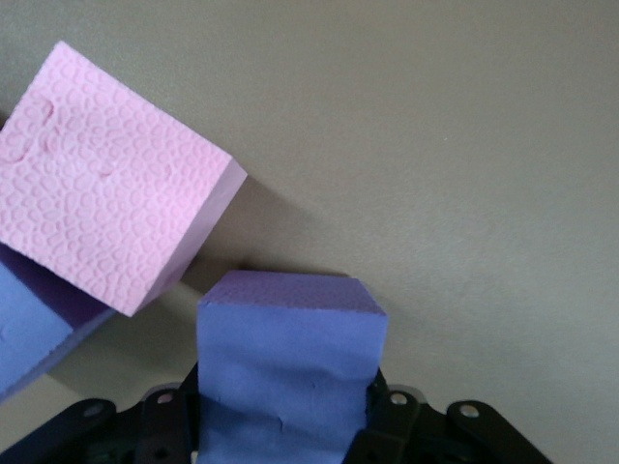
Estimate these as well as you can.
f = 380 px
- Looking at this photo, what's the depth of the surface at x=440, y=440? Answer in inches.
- 4.1 in
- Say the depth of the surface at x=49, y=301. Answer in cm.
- 11.6 cm
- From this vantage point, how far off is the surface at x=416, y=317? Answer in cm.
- 18.9 cm
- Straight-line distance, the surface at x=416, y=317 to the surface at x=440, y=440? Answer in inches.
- 3.5 in
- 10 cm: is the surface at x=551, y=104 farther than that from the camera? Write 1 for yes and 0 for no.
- 1
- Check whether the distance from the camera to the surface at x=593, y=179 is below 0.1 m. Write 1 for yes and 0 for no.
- 0
